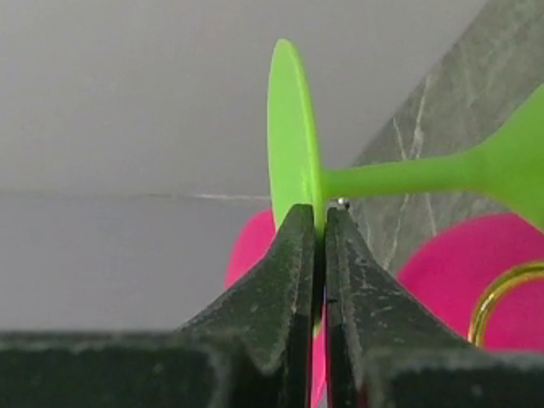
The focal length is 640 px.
### What's the camera's distance to the spot at (541, 332) in metres? Round it.
0.26 m

### 0.22 m — is the spot at (96, 97) closer than that to the camera?
no

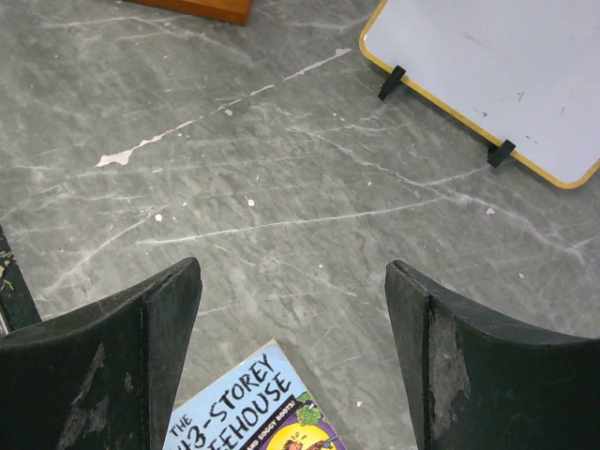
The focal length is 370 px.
### What's the camera's distance to the spot at (147, 271) in metres? Round it.
0.36 m

### 0.2 m — is the spot at (552, 27) closer than that to the camera?
no

